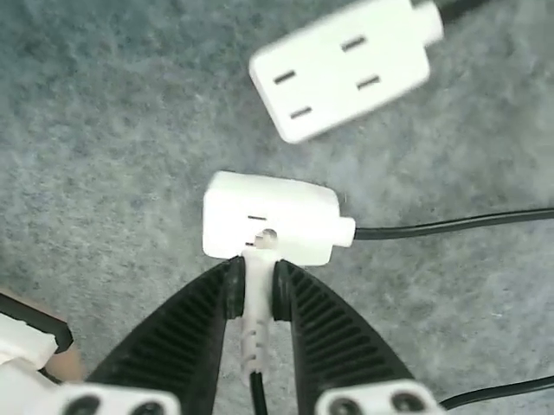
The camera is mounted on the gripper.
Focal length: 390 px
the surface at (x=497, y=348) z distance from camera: 8 inches
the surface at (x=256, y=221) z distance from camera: 6 inches
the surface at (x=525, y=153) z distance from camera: 6 inches
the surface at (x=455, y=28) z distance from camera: 5 inches
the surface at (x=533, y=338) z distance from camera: 7 inches
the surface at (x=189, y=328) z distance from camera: 4 inches
